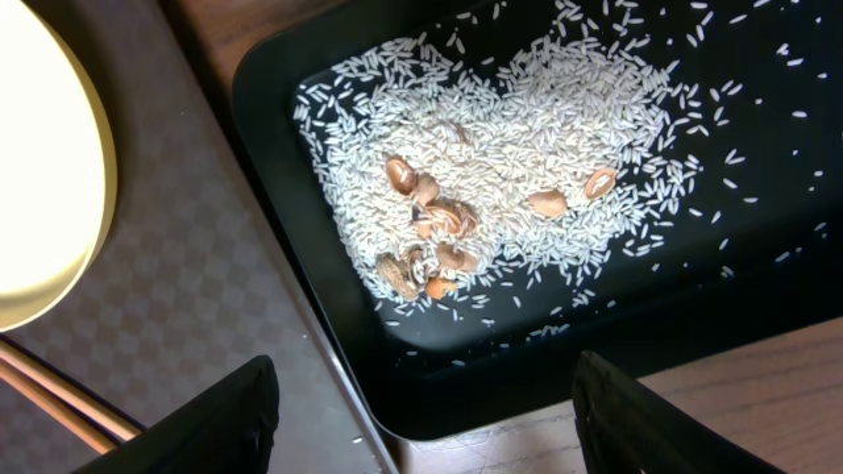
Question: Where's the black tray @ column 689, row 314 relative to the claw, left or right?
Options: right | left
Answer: right

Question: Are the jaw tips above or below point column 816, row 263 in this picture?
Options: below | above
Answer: below

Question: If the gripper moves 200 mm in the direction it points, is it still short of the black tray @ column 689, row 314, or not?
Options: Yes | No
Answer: No

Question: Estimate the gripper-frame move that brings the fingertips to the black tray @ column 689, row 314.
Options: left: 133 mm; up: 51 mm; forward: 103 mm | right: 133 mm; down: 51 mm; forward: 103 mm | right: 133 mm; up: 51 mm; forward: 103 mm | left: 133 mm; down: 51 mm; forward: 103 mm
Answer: right: 133 mm; down: 51 mm; forward: 103 mm

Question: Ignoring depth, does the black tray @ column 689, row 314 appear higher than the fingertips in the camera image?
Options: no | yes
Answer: yes

